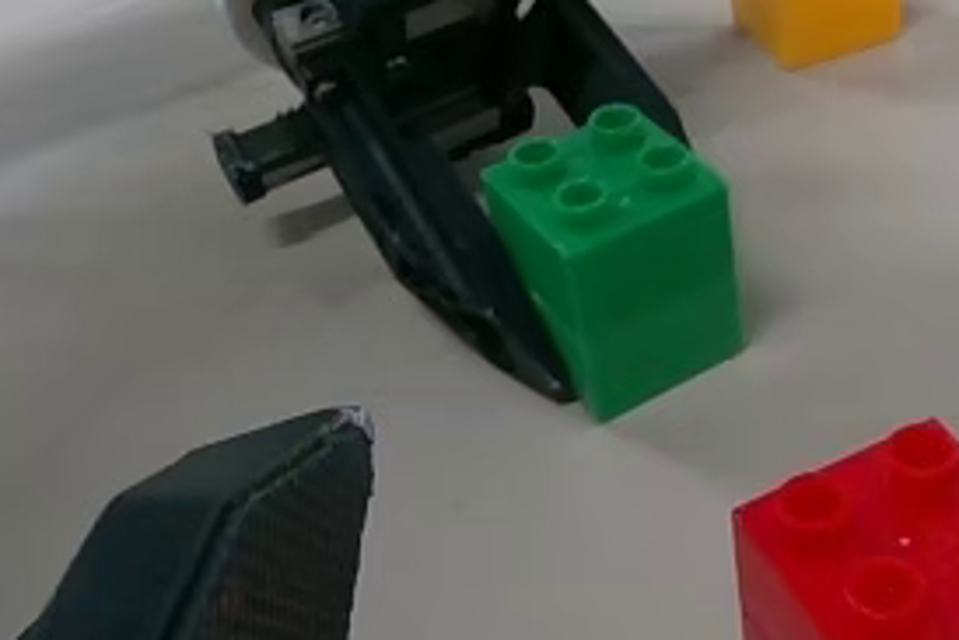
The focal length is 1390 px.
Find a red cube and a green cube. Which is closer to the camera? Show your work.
Red cube: at (911, 599), depth ~ 15.7 cm
Green cube: at (607, 215), depth ~ 22.5 cm
Depths: 15.7 < 22.5
Closer to the camera: red cube
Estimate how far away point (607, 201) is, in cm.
22.5
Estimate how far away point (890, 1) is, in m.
0.322
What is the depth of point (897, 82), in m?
0.314
